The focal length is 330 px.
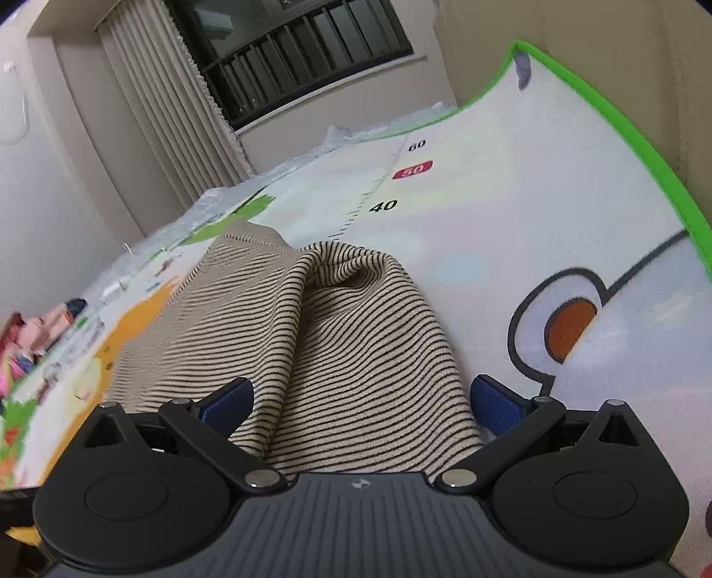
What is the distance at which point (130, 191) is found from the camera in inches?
71.25

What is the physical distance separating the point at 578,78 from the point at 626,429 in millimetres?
244

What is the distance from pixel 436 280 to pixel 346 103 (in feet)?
6.388

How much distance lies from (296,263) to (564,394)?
17.0 centimetres

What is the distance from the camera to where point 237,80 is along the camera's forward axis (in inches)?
73.69

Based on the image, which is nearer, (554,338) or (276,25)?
(554,338)

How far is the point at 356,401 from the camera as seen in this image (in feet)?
0.482

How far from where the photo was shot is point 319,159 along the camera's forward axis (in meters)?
0.702

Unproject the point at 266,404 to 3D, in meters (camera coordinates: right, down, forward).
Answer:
(-0.043, 0.055, 0.149)

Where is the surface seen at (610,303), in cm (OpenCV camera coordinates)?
(11.5, 0.5, 11.9)

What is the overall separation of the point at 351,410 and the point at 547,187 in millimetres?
199

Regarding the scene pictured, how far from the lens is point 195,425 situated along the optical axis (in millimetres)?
72

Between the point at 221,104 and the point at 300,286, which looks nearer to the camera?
the point at 300,286

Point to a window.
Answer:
(303, 57)

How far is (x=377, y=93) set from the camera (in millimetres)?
1733

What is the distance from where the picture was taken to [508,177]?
26.0 centimetres

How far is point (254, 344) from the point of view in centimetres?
18.1

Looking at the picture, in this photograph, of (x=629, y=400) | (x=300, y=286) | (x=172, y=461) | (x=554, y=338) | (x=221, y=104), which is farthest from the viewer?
(x=221, y=104)
